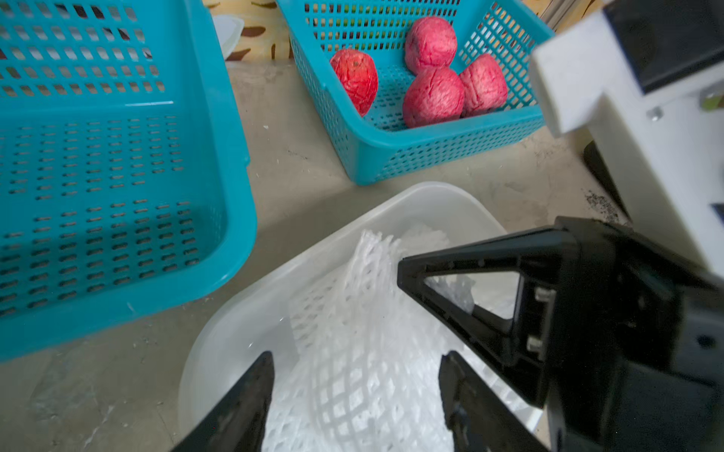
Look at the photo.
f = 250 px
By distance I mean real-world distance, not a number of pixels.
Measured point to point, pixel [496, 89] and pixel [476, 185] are 11.8 centimeters apart.
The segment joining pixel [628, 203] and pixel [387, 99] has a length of 31.0 centimeters.
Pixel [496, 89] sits 32.7 centimeters from the camera.
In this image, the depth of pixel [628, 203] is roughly 9.6 centimeters.
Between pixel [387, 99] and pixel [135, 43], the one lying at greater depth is pixel [387, 99].
